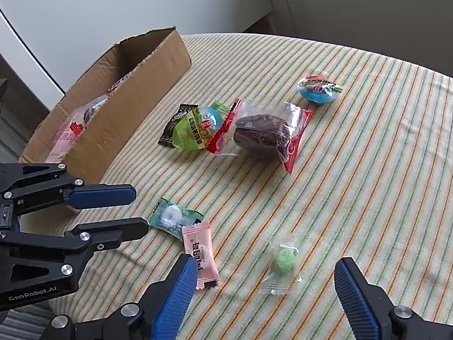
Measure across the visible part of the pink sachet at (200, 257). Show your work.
Real size ≈ 4.5 cm
Edge pixels: (195, 224), (206, 287)
Size in the image = √((206 - 195)² + (287 - 224)²) = 64 px
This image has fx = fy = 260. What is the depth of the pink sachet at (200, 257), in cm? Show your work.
Distance = focal length · real size / size in the image = 260 · 4.5 / 64 = 18.3 cm
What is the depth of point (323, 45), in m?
0.271
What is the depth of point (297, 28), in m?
0.649
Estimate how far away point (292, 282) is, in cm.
15.2
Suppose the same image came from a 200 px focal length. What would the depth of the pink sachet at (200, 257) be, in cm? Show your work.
Distance = focal length · real size / size in the image = 200 · 4.5 / 64 = 14.1 cm
